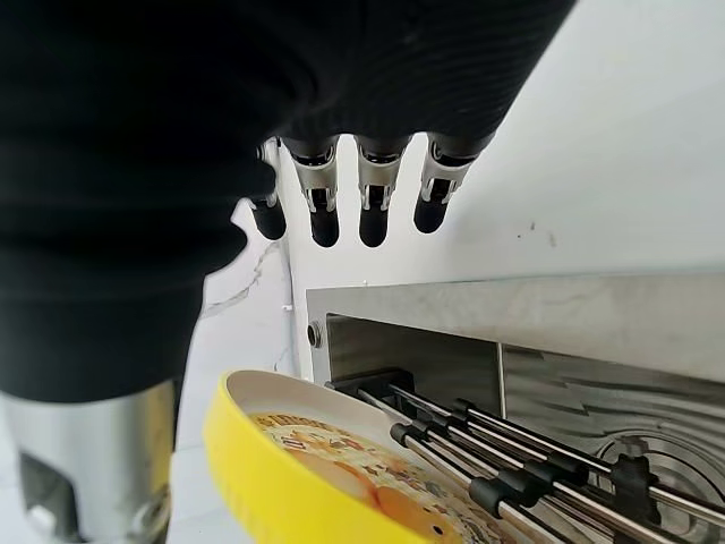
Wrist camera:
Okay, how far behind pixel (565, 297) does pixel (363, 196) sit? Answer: ~3.5 centimetres
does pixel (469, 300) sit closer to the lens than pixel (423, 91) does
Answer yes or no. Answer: No
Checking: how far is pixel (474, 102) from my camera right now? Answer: ~7.3 centimetres
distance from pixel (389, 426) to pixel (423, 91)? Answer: ~21.2 centimetres
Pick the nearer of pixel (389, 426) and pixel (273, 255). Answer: Pixel (389, 426)
